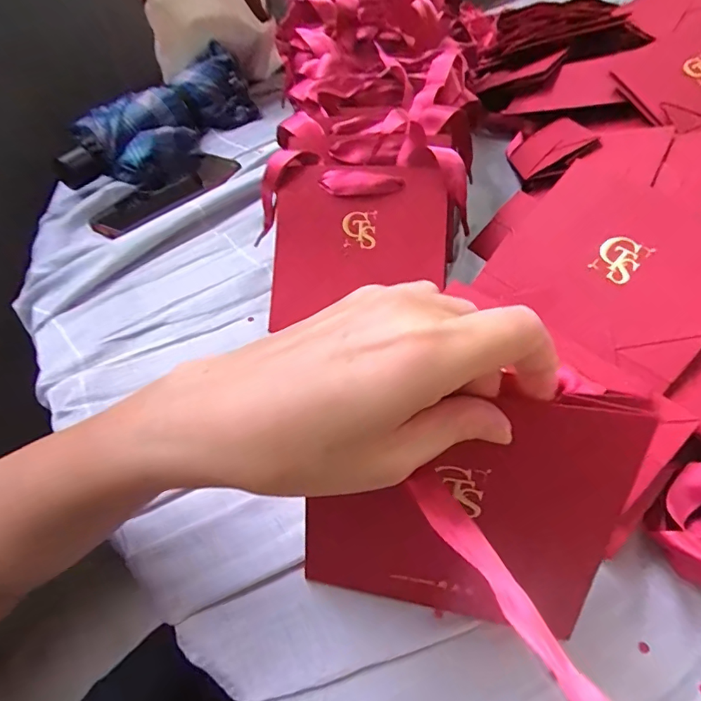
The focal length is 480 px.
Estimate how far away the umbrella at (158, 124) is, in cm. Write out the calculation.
Endpoints: (62, 182), (246, 80)
Actual span ≈ 25.7 cm
Apparent span = sqrt((246 - 62)^2 + (182 - 80)^2) = 210 px
Distance = focal length * actual span / apparent span = 480 * 25.7 / 210 = 58.7 cm
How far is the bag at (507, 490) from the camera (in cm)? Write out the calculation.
Endpoints: (308, 499), (599, 566)
Actual span ≈ 13.9 cm
Apparent span = sqrt((599 - 308)^2 + (566 - 499)^2) = 299 px
Distance = focal length * actual span / apparent span = 480 * 13.9 / 299 = 22.3 cm
